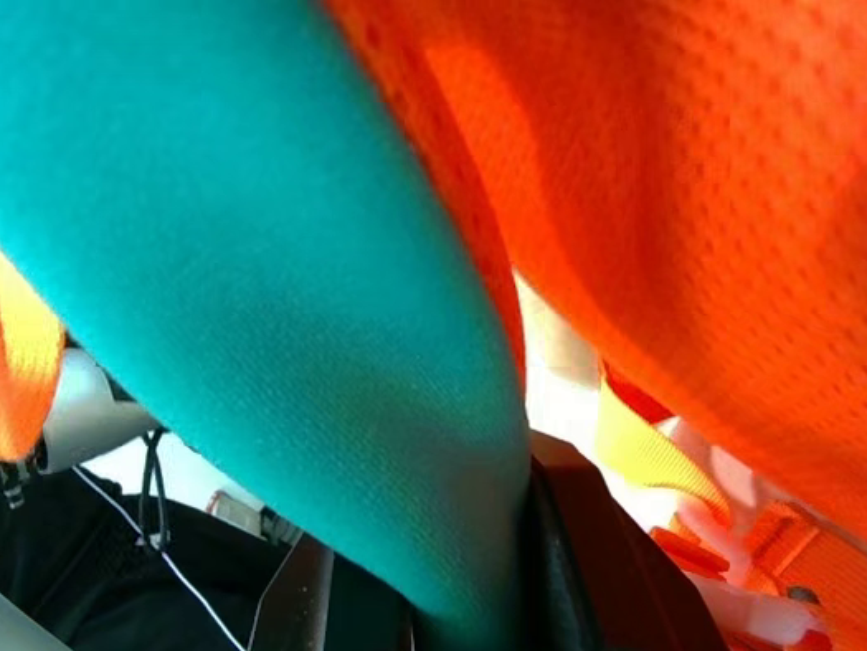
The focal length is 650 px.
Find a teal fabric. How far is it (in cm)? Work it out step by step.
Position in the image: (298, 329)
Opposite edges: (172, 429), (435, 201)
Apparent span = √((435 − 172)² + (429 − 201)²) = 348 px
Physical span ≈ 2.9 cm
Depth = focal length × physical span ÷ apparent span = 650 × 2.9 ÷ 348 = 5.4 cm
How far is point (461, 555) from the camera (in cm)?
6.3
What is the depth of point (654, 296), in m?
0.10
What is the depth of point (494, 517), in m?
0.07
